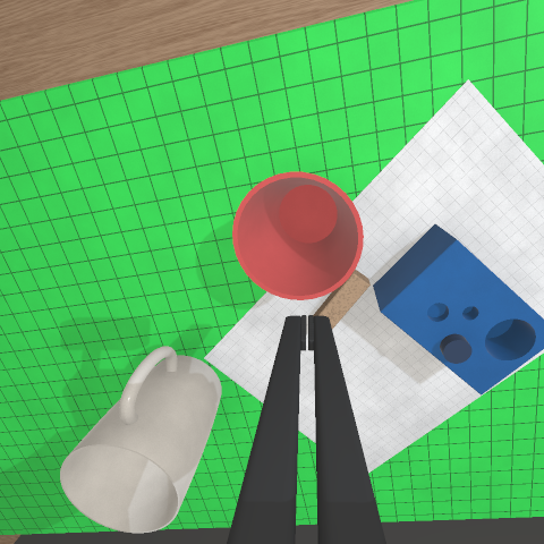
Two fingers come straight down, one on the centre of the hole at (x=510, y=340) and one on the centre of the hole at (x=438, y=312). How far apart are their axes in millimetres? 58 mm
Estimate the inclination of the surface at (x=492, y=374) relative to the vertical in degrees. 90°
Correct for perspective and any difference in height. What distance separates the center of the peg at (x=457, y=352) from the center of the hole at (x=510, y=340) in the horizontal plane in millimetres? 40 mm
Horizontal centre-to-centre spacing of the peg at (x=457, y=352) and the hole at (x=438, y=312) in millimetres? 31 mm
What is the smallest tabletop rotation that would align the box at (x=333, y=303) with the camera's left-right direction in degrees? 57°
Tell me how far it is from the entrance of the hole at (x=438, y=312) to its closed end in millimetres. 7 mm
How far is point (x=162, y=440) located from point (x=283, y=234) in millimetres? 179 mm
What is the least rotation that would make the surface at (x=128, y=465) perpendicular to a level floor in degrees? 2°
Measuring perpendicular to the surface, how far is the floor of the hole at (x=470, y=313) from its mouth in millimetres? 11 mm
